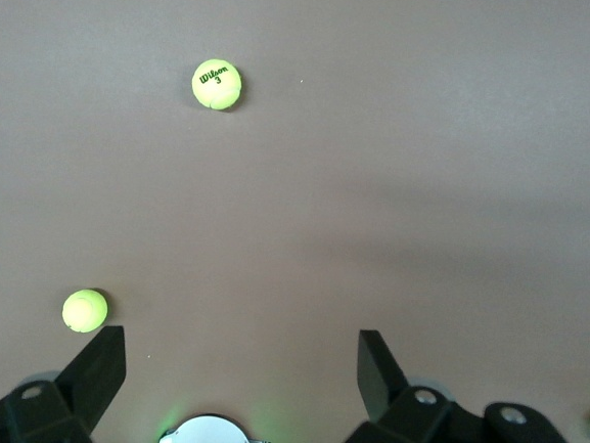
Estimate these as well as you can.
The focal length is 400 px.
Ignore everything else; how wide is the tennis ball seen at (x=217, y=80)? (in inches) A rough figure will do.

3 inches

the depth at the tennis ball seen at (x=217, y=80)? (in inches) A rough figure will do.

21 inches

